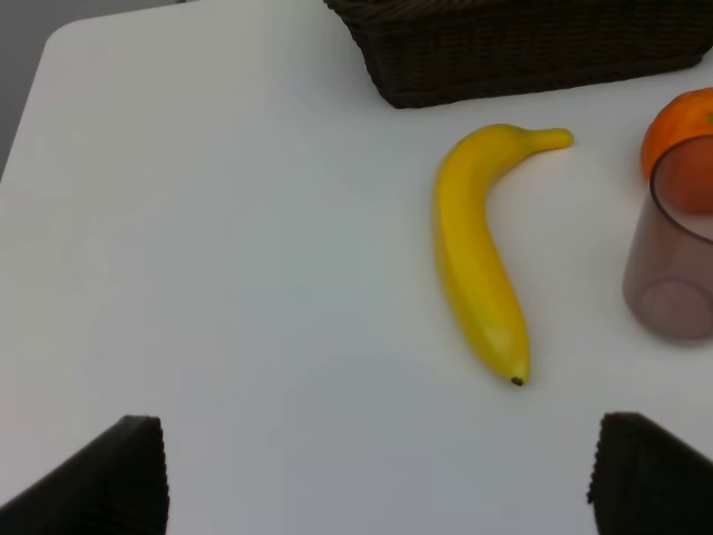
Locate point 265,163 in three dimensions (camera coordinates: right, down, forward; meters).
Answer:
(-0.068, -0.075, 0.506)

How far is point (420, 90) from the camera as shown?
0.499 m

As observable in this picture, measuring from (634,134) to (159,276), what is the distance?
1.119 ft

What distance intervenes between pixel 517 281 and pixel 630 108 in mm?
172

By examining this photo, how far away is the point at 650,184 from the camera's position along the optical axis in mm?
324

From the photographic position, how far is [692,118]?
1.320ft

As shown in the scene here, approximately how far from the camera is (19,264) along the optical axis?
47.7 centimetres

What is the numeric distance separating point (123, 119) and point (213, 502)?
12.97 inches

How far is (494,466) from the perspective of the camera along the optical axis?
35.6 centimetres

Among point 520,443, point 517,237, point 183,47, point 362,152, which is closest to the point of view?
point 520,443

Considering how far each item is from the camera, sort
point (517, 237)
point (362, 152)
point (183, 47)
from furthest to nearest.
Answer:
point (183, 47), point (362, 152), point (517, 237)

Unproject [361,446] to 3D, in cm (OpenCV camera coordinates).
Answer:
(0.3, 9.9, 37.0)

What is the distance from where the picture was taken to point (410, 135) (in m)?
0.504

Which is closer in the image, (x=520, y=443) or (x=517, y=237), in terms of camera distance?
(x=520, y=443)

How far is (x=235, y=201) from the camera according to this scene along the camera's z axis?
0.487 metres

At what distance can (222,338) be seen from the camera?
42.2 centimetres

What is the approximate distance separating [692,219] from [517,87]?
175mm

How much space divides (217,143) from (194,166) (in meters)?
0.028

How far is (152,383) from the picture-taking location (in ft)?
1.342

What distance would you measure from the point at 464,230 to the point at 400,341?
78mm

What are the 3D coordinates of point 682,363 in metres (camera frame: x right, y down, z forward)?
(0.179, 0.055, 0.376)

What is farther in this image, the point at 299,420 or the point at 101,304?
the point at 101,304

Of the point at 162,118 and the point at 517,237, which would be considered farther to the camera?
the point at 162,118
